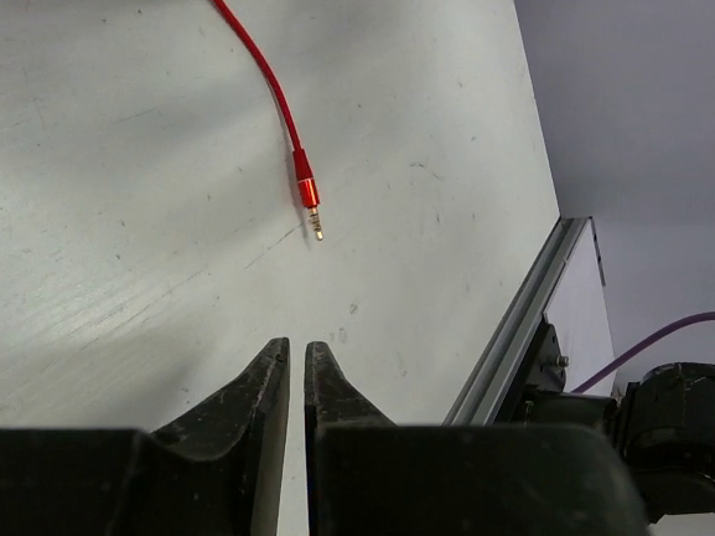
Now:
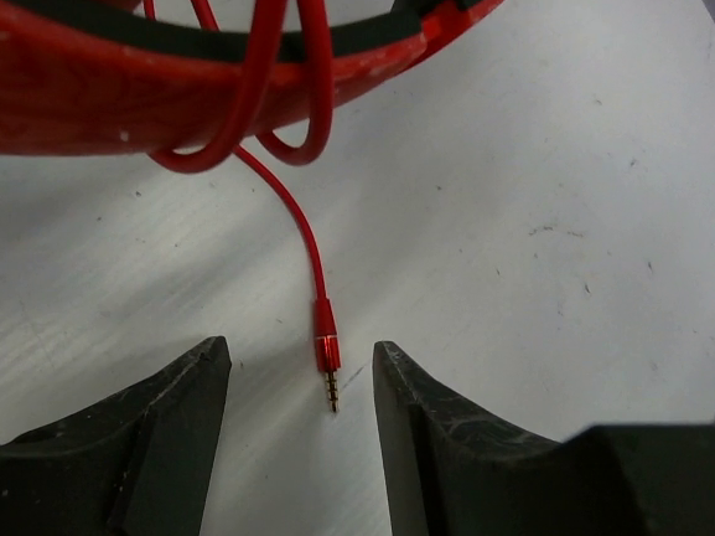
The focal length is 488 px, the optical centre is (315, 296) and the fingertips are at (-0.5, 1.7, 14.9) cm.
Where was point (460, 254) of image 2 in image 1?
[367, 163]
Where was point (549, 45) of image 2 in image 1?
[439, 26]
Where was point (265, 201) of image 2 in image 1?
[244, 64]
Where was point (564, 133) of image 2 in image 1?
[439, 98]
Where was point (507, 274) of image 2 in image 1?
[393, 190]
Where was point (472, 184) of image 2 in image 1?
[380, 112]
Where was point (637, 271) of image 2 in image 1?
[467, 217]
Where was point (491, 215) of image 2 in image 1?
[389, 140]
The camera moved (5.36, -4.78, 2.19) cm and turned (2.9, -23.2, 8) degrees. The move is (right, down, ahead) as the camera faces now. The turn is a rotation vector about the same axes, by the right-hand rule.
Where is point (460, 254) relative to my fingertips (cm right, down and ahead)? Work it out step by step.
In image 1: (367, 163)
Lens distortion: small
Without the rotation = (367, 163) rotated by (-2.9, 23.2, -8) degrees = (564, 153)
Disparity in x = 564 − 460 = 104 px
Pixels from centre = 564 − 315 = 249 px
Depth = (focal length × move right − pixels from centre × move ahead) / disparity = (488 × 5.36 − 249 × 2.19) / 104 = (2615.68 − 545.31) / 104 = 2070.37 / 104 = 19.9 cm
Right of the camera = (x − centre x) × depth / focal length = (460 − 315) × 19.9 / 488 = 5.9 cm
Down from the camera = (y − centre y) × depth / focal length = (254 − 296) × 19.9 / 488 = -1.7 cm
Offset = (right, down, depth) − fingertips = (5.9, -1.7, 19.9) − (-0.5, 1.7, 14.9) = (6.4, -3.4, 5.0) cm
Is that point where the fingertips would close? no
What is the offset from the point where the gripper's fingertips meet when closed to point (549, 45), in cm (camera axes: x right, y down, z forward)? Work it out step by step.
In image 1: (439, 26)
Lens distortion: small
Without the rotation = (439, 26) rotated by (-2.9, 23.2, -8) degrees = (631, -23)
Disparity in x = 631 − 549 = 82 px
Pixels from centre = 631 − 315 = 316 px
Depth = (focal length × move right − pixels from centre × move ahead) / disparity = (488 × 5.36 − 316 × 2.19) / 82 = (2615.68 − 692.04) / 82 = 1923.64 / 82 = 23.5 cm
Right of the camera ≈ 11.4 cm
Down from the camera ≈ -12.2 cm
Offset = (right, down, depth) − fingertips = (11.4, -12.2, 23.5) − (-0.5, 1.7, 14.9) = (11.9, -13.9, 8.6) cm
Is that point where the fingertips would close? no
